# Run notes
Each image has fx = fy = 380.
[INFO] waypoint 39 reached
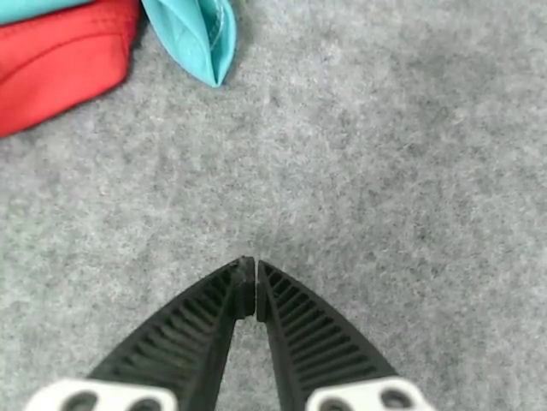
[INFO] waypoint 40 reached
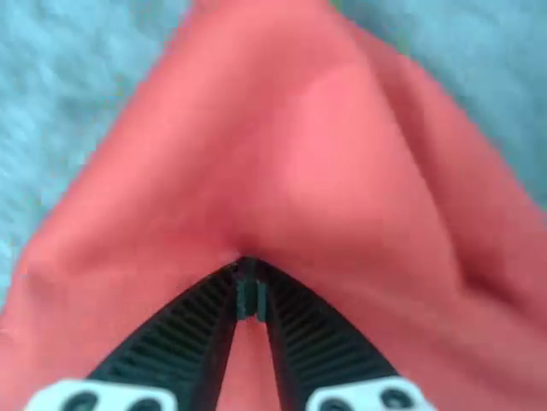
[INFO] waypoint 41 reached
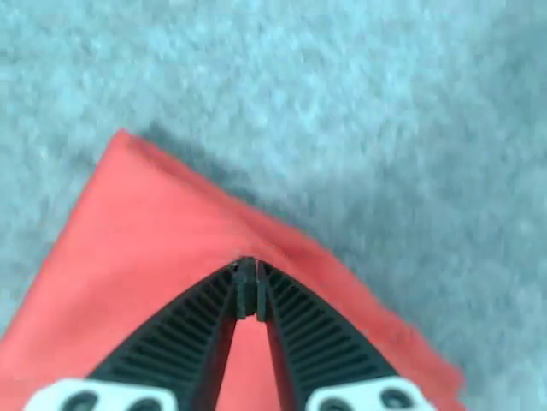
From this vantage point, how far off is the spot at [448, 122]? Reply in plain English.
From the viewpoint of this photo, the spot at [448, 122] is 14.0 cm away.

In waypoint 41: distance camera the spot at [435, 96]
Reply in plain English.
Relative to the camera, the spot at [435, 96] sits at a depth of 13.6 cm.

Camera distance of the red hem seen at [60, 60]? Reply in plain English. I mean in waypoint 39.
The red hem seen at [60, 60] appears at a camera distance of 12.6 cm.

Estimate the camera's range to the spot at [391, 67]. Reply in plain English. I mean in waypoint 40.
Relative to the camera, the spot at [391, 67] sits at a depth of 9.9 cm.

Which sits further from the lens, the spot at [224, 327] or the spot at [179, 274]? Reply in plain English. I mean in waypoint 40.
Comparing the spot at [224, 327] and the spot at [179, 274], the more distant object is the spot at [179, 274].

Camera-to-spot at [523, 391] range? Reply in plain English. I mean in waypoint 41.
From the lens, the spot at [523, 391] is about 18.6 cm away.

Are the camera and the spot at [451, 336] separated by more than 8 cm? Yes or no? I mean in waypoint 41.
Yes

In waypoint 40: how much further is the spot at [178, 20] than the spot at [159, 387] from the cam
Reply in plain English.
Along the optical axis, the spot at [178, 20] is offset behind the spot at [159, 387] by 2.1 cm.

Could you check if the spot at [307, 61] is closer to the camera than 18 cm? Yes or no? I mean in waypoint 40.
Yes

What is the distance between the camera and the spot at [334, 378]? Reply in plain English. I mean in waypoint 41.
From where the picture was taken, the spot at [334, 378] is about 8.1 cm away.

